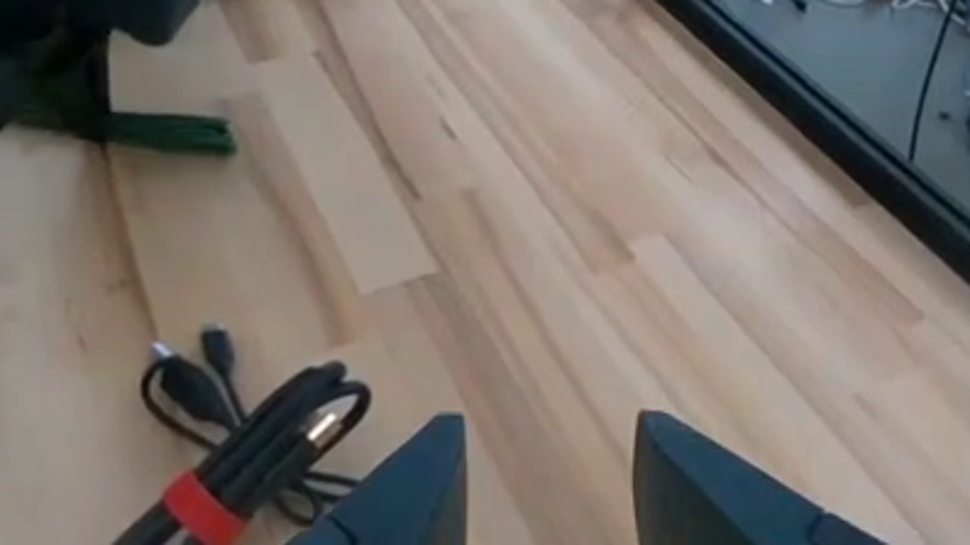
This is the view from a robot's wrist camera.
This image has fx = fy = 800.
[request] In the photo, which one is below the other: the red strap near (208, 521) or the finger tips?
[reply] the red strap near (208, 521)
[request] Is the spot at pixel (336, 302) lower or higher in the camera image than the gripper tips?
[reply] higher
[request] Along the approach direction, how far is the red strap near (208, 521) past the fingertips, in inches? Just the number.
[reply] 5
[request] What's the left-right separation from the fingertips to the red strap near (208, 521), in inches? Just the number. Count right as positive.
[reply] -4
